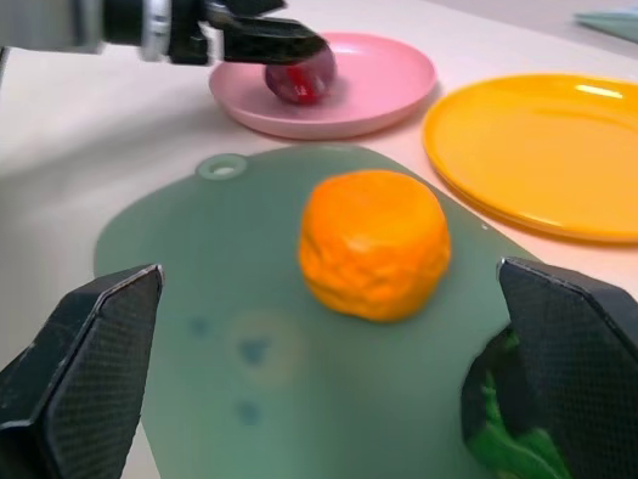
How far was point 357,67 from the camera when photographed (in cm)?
46.3

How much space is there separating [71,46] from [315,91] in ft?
0.615

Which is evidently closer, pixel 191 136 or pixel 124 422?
pixel 124 422

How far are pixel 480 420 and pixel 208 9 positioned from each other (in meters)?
0.275

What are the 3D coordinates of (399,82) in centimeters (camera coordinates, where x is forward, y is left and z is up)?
(42.3, -6.9, 13.6)

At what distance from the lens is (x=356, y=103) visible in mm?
405

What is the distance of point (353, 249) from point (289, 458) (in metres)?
0.086

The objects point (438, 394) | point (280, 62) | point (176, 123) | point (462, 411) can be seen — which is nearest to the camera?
point (462, 411)

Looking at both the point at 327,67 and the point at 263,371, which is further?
the point at 327,67

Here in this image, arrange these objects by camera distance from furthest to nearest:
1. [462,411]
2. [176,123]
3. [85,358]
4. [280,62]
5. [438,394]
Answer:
[176,123] > [280,62] > [438,394] > [462,411] > [85,358]

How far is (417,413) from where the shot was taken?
0.195m

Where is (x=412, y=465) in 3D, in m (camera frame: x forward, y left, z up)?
(0.179, -0.035, -0.084)

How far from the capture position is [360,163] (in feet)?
1.118

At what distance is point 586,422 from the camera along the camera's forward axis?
2.89 inches

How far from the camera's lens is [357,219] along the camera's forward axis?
205 mm

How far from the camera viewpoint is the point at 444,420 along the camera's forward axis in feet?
0.633

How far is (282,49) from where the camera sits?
0.331 metres

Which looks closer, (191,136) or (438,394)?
(438,394)

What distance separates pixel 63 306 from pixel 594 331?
0.257ft

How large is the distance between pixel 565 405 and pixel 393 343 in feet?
0.478

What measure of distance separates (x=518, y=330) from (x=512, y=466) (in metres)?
0.082

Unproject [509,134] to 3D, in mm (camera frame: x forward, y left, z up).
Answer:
(361, -139, 77)

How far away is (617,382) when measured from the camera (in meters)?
0.067
